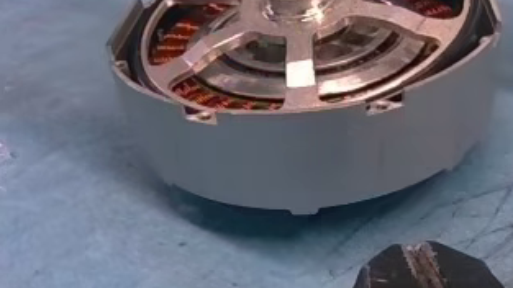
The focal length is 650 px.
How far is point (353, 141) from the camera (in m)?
0.13
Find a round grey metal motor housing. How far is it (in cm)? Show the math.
Position in the image: (305, 72)
Opposite edges: (128, 119), (498, 20)
Apparent size = √((498 - 128)² + (119 - 20)²) = 383 px
Physical size ≈ 8.4 cm
Depth = focal length × physical size / apparent size = 650 × 8.4 / 383 = 14.3 cm
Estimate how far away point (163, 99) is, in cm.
13.6
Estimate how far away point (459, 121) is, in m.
0.14
